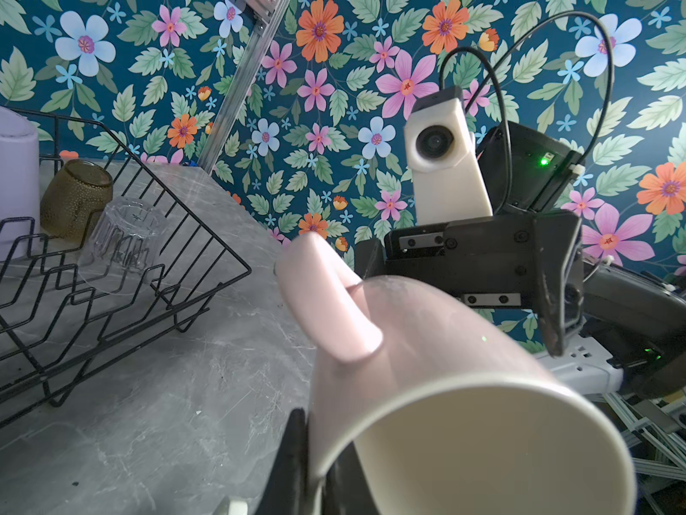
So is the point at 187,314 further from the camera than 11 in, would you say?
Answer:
Yep
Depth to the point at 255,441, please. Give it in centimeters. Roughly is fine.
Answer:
35 cm
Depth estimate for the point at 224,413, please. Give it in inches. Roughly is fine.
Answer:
14 in
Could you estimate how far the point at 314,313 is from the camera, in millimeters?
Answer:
69 mm
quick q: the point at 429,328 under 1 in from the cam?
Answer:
Nope
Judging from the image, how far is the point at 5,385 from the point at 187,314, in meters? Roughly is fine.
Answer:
0.20 m
